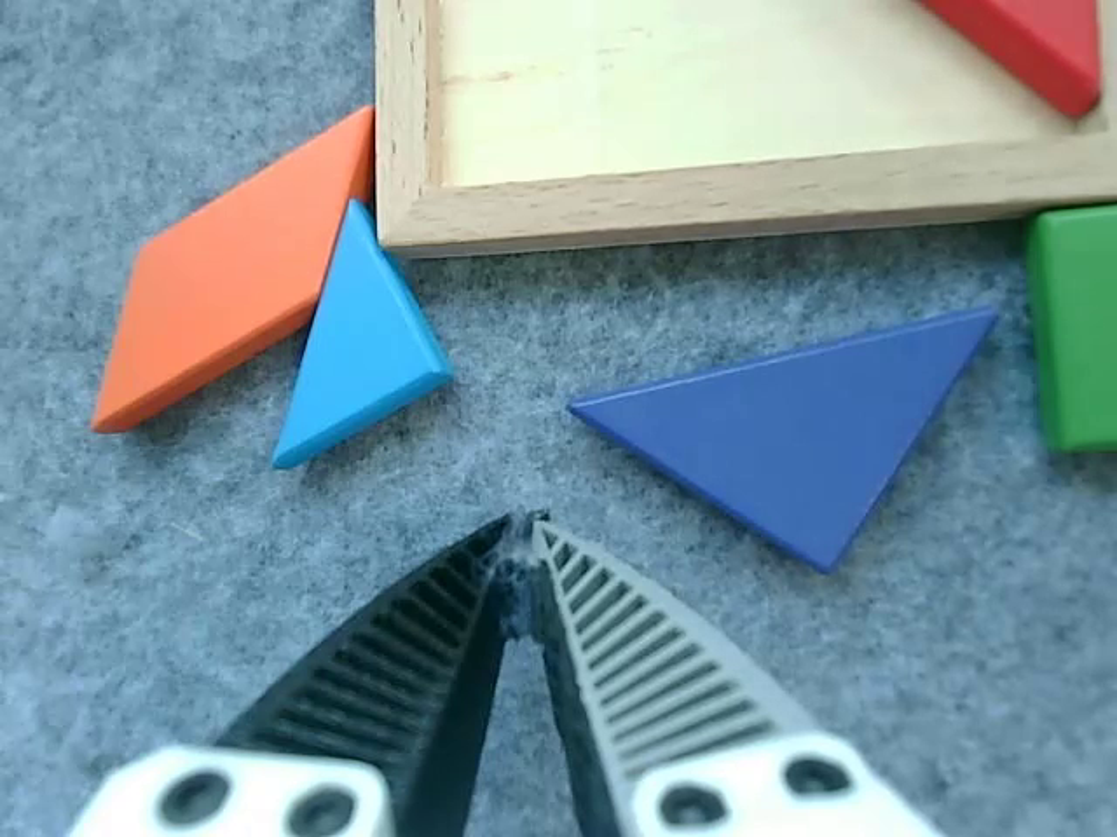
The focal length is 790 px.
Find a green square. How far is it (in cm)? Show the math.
Position in the image: (1074, 333)
Edge pixels: (1071, 210), (1071, 452)
Apparent size = 452 - 210 = 242 px
True size ≈ 3.5 cm
Depth = focal length * true size / apparent size = 790 * 3.5 / 242 = 11.4 cm
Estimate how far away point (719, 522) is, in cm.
12.9
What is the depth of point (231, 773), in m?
0.072
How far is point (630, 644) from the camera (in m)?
0.093
